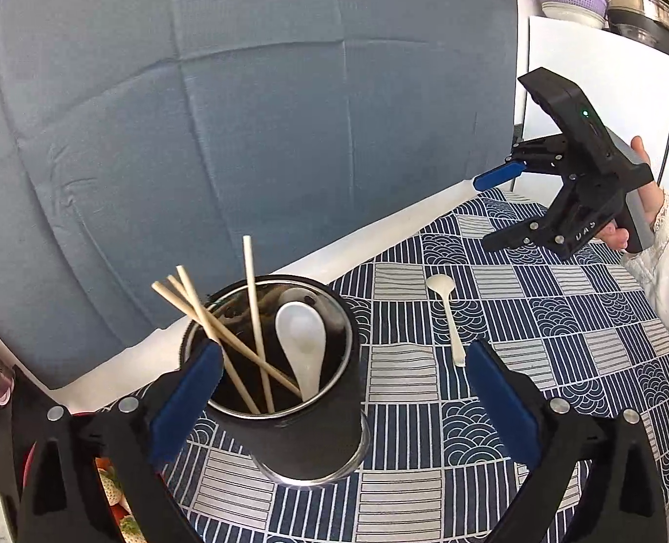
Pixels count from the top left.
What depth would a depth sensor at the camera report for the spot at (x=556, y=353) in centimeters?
29.1
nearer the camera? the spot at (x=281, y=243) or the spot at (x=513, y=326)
spot at (x=513, y=326)
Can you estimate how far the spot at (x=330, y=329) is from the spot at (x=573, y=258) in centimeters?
49.7
